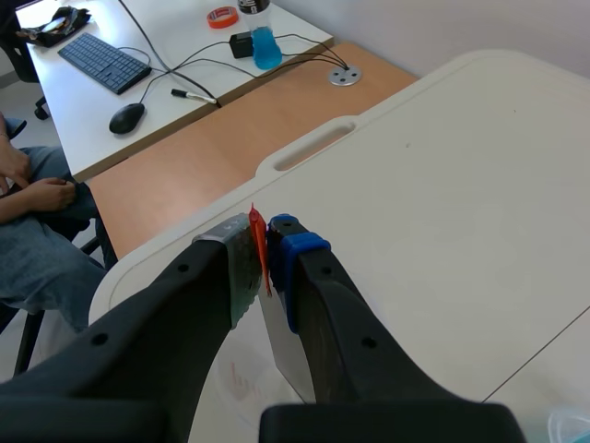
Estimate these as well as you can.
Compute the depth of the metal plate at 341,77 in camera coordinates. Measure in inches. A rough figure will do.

The camera is 31 inches from the metal plate at 341,77.

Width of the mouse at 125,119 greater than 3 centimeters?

Yes

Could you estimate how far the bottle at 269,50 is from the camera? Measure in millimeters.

840 millimeters, roughly.

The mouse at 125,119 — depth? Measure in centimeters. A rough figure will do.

Around 80 centimeters.

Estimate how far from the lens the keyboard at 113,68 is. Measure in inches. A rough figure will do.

It's 37 inches away.

